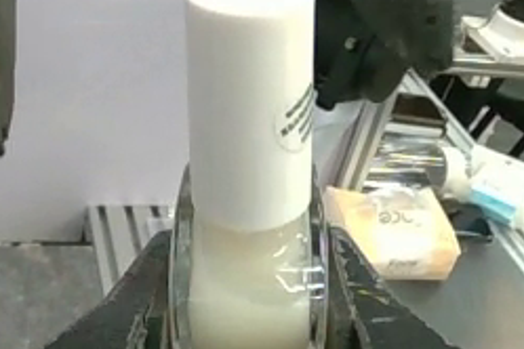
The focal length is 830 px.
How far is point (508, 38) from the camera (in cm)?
147.1
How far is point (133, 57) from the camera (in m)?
0.82
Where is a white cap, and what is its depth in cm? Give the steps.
Position in the image: (247, 11)
Edge pixels: (188, 98), (314, 98)
Apparent span = 314 - 188 = 126 px
Actual span ≈ 1.5 cm
Distance = focal length · actual span / apparent span = 830 · 1.5 / 126 = 9.9 cm
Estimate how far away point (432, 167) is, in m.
1.06
